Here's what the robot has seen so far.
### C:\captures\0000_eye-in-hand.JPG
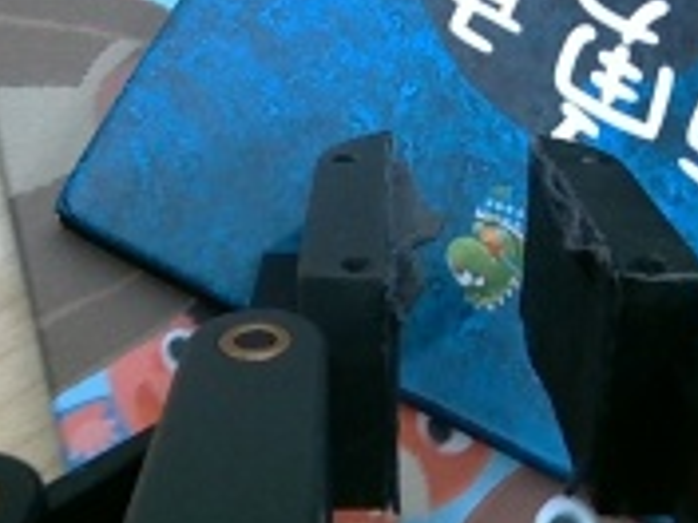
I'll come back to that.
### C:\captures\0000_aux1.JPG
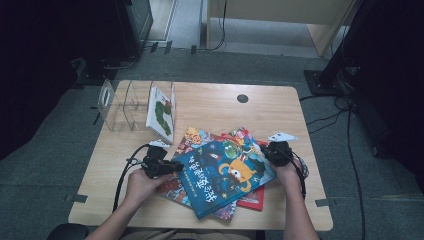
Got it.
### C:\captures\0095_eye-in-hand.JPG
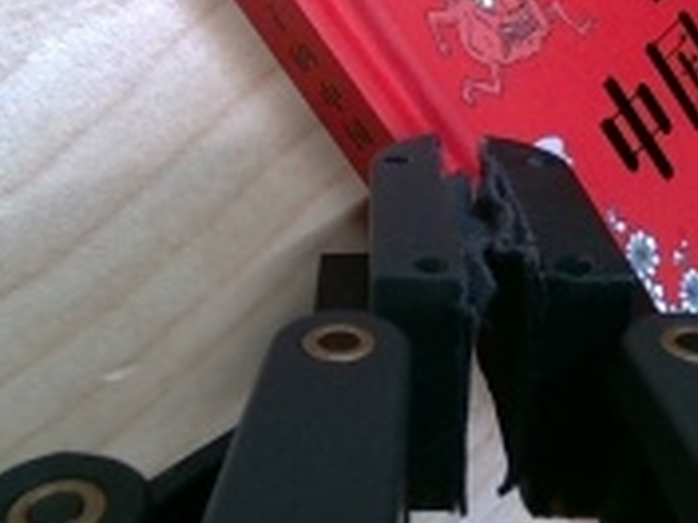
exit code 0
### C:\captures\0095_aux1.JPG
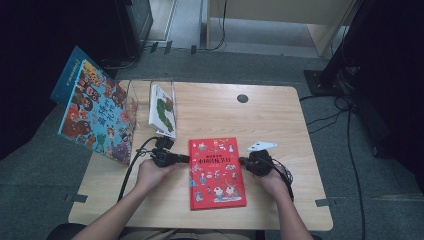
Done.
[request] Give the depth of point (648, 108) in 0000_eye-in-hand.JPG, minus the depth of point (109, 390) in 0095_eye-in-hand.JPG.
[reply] 1.4 inches
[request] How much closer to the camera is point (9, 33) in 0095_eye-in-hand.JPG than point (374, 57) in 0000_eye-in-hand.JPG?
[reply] 0.9 inches
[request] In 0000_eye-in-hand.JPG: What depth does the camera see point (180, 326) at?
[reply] Approximately 4.3 inches
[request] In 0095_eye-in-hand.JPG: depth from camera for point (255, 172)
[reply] Approximately 4.2 inches
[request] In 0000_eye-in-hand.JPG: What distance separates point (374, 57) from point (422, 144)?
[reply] Approximately 0.5 inches
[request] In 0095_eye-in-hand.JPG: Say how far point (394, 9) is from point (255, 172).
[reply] Approximately 1.0 inches
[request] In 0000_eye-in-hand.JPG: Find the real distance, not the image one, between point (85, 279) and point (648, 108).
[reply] Approximately 3.4 inches
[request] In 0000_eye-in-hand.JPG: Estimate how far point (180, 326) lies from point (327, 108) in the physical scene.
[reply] Approximately 1.3 inches
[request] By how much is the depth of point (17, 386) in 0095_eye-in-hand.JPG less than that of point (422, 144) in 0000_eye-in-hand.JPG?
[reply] 1.0 inches
